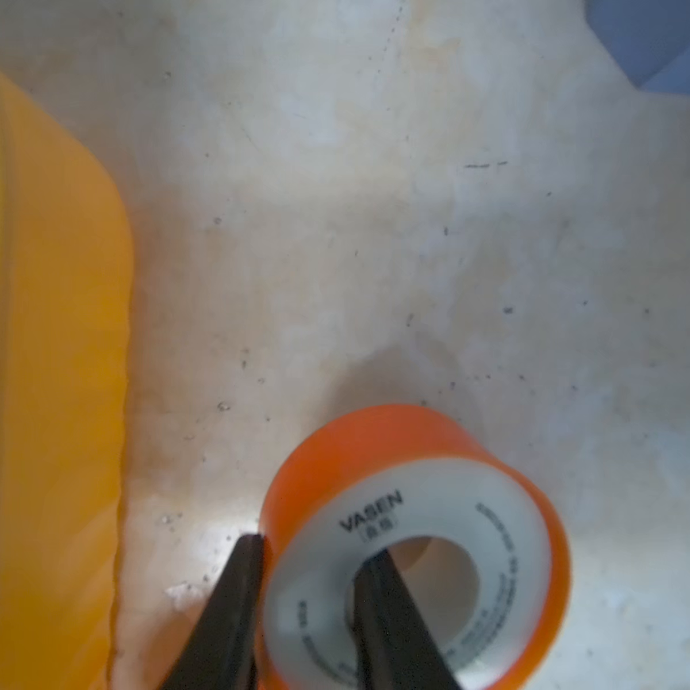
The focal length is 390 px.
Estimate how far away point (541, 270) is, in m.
0.115
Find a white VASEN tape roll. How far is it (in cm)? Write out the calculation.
Location: (486, 597)
Opposite edges: (267, 547), (567, 547)
Span in pixels = 567 − 267 = 300 px
True span ≈ 6.8 cm
Depth = focal length × true span / span in pixels = 390 × 6.8 / 300 = 8.8 cm
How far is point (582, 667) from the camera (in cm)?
11.6
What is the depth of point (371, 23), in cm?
11.9
